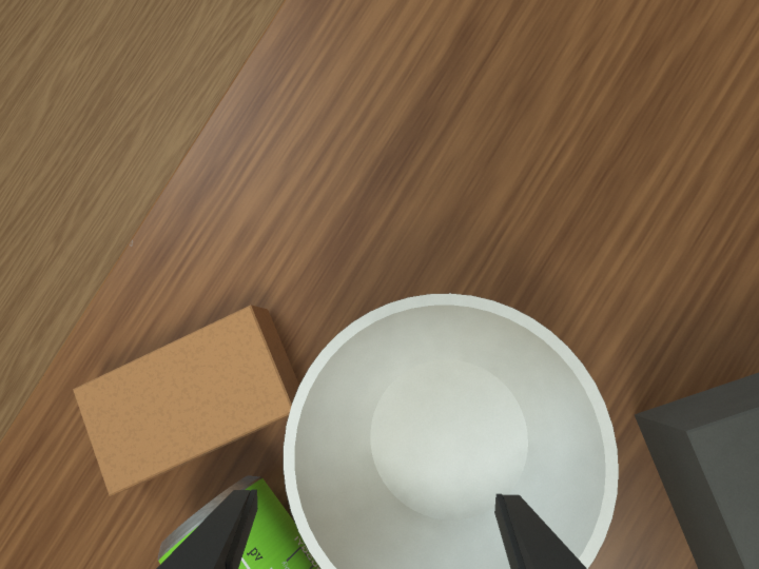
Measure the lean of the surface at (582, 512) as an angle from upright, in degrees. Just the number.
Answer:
13
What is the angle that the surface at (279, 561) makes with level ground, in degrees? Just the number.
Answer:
52
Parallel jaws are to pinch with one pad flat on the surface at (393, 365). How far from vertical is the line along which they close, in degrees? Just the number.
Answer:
62
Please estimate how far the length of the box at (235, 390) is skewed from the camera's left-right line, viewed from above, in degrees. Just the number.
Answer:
24
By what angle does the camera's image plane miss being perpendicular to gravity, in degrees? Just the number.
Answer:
11
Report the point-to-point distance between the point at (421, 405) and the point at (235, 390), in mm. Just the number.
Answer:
85
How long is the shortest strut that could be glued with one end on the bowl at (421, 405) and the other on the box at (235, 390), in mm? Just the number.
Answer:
17
